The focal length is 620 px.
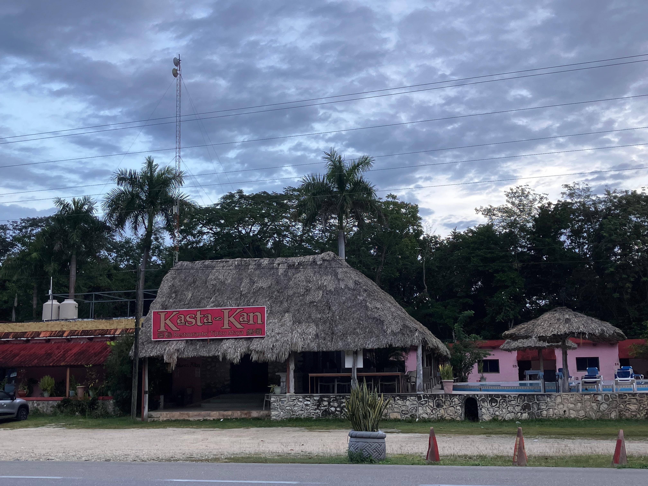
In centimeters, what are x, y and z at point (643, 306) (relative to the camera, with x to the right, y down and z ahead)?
(2046, 404, 3978)

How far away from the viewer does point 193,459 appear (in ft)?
40.6

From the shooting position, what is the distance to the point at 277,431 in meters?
18.6

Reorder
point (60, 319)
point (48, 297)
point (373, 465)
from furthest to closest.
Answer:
point (48, 297) > point (60, 319) > point (373, 465)

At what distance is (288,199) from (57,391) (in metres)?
24.1

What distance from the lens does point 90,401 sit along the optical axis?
23.8 metres

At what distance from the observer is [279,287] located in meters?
23.9

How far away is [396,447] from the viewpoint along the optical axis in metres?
14.1

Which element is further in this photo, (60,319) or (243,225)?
(243,225)

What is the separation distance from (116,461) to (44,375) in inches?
664

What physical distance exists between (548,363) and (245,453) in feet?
89.7

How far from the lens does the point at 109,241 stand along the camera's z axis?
46094 millimetres

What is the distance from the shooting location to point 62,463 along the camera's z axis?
12.1 m

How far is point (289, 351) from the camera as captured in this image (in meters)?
21.1

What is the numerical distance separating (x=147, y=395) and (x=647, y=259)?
106ft

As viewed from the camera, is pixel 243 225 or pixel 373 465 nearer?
pixel 373 465

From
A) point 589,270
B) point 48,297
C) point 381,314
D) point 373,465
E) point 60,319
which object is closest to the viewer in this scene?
point 373,465

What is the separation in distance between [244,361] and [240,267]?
434cm

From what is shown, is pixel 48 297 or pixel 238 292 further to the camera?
pixel 48 297

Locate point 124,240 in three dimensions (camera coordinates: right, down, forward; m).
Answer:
(-18.06, -0.18, 56.41)

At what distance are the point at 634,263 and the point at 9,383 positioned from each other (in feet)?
118

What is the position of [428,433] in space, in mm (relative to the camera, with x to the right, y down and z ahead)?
(2890, 5291, 17266)

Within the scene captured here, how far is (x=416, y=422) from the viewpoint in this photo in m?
20.1
